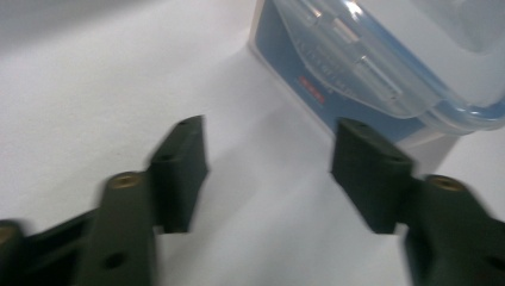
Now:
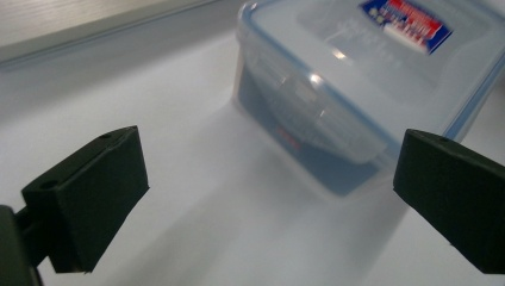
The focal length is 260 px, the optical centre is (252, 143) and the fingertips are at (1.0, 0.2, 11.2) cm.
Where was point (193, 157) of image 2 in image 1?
[205, 106]
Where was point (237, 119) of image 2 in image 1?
[253, 67]
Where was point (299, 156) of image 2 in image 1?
[321, 111]
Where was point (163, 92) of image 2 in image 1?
[169, 32]
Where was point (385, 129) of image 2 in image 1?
[441, 80]
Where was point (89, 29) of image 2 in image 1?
out of view
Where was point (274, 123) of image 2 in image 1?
[297, 71]
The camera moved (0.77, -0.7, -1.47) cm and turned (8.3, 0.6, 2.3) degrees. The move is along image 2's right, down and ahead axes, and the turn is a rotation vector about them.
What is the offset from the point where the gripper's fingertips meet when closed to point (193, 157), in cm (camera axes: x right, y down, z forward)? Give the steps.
In image 1: (205, 106)
Lens distortion: small, but the point shifts too little to triangulate reliably
Depth by eye ≈ 16.0 cm
Right of the camera = (x - centre x) × depth / focal length = (193 - 252) × 16.0 / 260 = -3.6 cm
Down from the camera = (y - centre y) × depth / focal length = (157 - 143) × 16.0 / 260 = 0.9 cm
Offset = (right, down, depth) - fingertips = (-3.6, 0.9, 16.0) - (1.0, 0.2, 11.2) = (-4.6, 0.7, 4.8) cm
Is that point where the fingertips would close? no
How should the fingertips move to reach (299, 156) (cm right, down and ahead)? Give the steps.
In image 1: (321, 111)
Lens distortion: small
With the camera's turn undone = (321, 111) rotated by (-8.3, -0.6, -2.3) degrees = (317, 146)
Disparity in x = 317 - 299 = 18 px
Pixels from centre = 317 - 252 = 65 px
Depth = (focal length × move right - pixels from centre × move ahead) / disparity = (260 × 0.77 - 65 × (-1.47)) / 18 = (200.2 - (-95.55)) / 18 = 295.75 / 18 = 16.4 cm
Right of the camera = (x - centre x) × depth / focal length = (299 - 252) × 16.4 / 260 = 3.0 cm
Down from the camera = (y - centre y) × depth / focal length = (156 - 143) × 16.4 / 260 = 0.8 cm
Offset = (right, down, depth) - fingertips = (3.0, 0.8, 16.4) - (1.0, 0.2, 11.2) = (2.0, 0.6, 5.2) cm
Is that point where the fingertips would close? no
